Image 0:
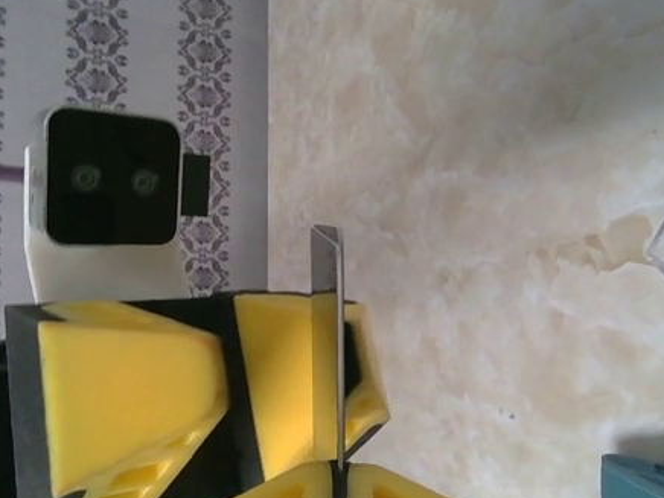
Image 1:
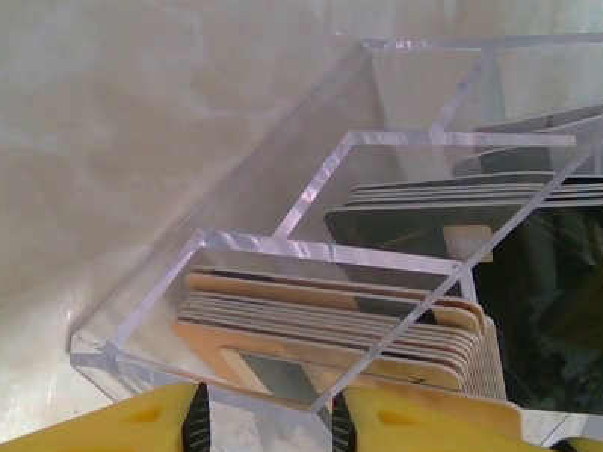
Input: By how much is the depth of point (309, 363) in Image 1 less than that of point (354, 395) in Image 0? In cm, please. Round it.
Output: 4 cm
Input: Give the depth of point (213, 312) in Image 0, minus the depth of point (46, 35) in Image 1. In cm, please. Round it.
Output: 10 cm
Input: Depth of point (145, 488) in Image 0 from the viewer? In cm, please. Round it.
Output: 13 cm
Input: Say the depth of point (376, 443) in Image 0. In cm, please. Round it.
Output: 51 cm
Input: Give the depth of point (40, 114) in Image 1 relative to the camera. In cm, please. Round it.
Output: 9 cm
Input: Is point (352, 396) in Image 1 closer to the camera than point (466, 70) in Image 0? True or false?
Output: true
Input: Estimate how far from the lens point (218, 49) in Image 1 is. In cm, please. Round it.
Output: 11 cm
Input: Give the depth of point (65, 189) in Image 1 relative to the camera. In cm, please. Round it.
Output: 10 cm
